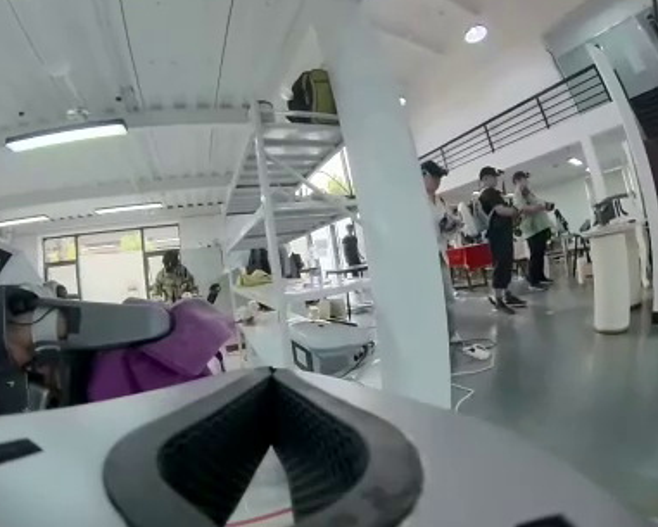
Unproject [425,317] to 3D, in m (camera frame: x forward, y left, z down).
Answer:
(1.116, -0.417, 0.230)

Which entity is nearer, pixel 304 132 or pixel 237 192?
pixel 304 132

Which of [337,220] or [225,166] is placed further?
[225,166]

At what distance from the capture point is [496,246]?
2.694 metres

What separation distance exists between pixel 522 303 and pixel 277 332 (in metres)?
2.676

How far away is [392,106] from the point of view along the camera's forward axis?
3.611ft

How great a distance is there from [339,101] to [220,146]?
2.431 m

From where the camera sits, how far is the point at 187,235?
451.9cm

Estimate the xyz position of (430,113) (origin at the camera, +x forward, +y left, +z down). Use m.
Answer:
(6.450, -2.901, -4.009)

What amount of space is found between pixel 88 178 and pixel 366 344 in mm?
4249

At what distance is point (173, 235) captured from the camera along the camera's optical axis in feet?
14.354

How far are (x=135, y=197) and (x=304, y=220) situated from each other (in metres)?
3.718

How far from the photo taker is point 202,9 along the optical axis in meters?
1.109

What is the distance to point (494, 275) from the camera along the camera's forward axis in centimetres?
276.6

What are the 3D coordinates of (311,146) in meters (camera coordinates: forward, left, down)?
(1.485, 0.089, -0.706)

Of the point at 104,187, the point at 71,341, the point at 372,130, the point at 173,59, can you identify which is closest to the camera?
the point at 71,341

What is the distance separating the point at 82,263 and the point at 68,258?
0.375 m

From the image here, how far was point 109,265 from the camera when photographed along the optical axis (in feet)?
12.665

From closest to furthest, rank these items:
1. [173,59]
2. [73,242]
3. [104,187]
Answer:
1. [173,59]
2. [104,187]
3. [73,242]

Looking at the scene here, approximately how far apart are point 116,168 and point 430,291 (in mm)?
3968

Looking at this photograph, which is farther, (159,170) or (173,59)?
(159,170)

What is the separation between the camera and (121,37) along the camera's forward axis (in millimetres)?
1047

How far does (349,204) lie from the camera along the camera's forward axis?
130.3cm
